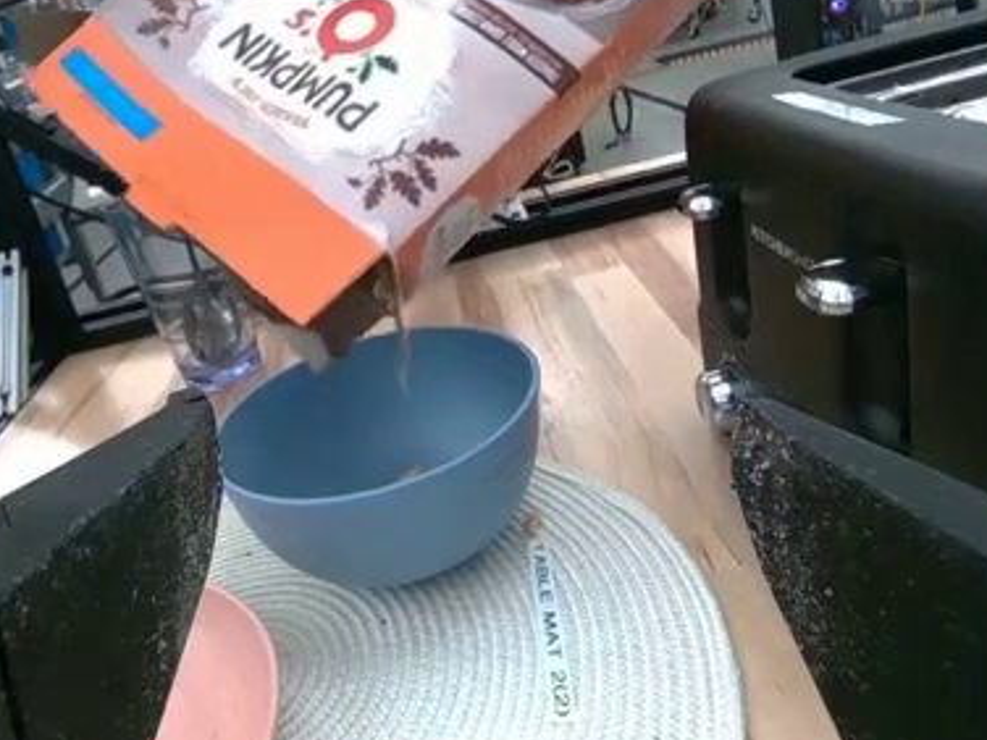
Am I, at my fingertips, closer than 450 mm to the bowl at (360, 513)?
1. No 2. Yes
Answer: 2
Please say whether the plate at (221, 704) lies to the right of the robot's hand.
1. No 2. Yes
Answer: 1
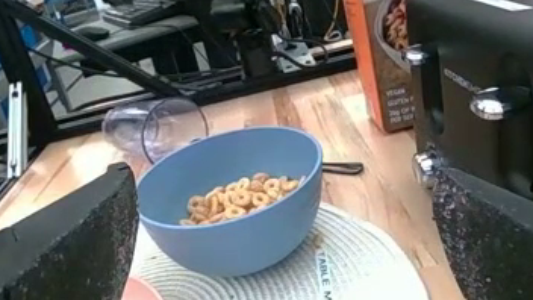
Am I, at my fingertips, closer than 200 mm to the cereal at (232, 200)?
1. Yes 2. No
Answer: 2
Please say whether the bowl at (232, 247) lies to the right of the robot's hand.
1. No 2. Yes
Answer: 1
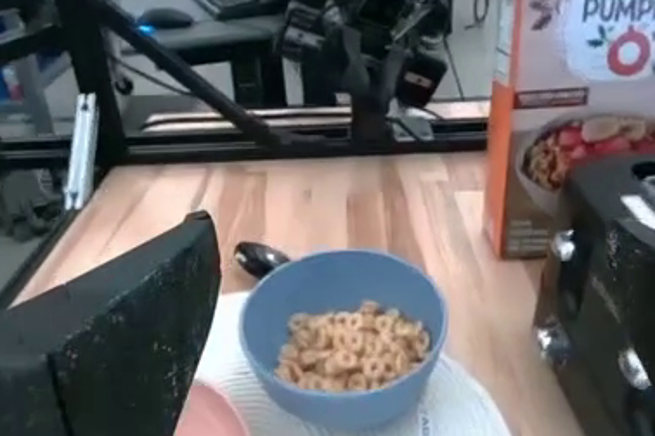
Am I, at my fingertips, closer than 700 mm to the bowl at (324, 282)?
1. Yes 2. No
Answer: 1
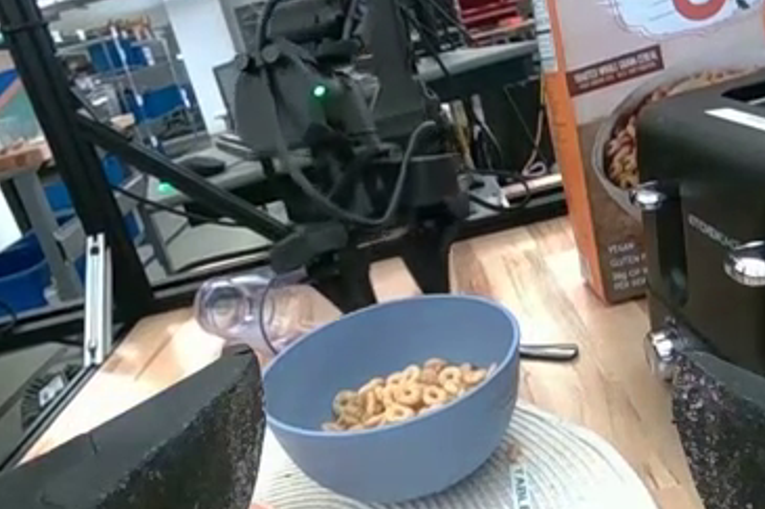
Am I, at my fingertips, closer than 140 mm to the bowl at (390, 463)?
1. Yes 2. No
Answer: 2
